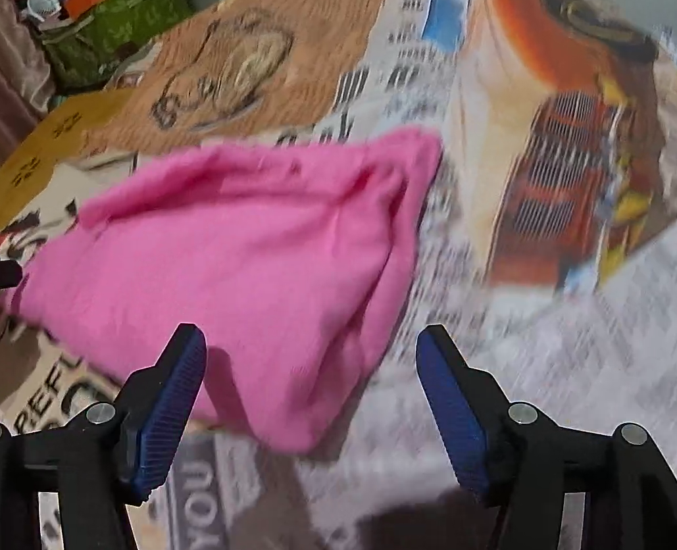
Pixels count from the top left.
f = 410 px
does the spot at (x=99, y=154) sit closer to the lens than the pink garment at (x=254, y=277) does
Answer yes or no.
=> no
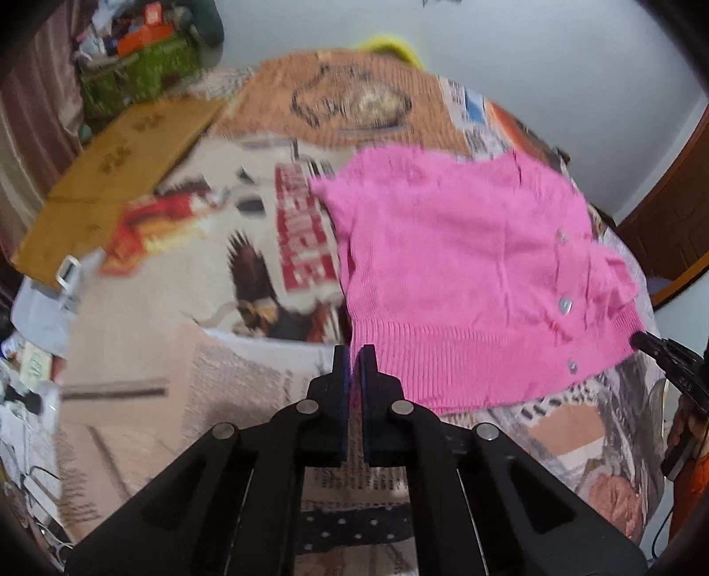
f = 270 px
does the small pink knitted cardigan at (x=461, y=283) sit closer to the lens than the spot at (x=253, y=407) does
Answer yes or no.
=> no
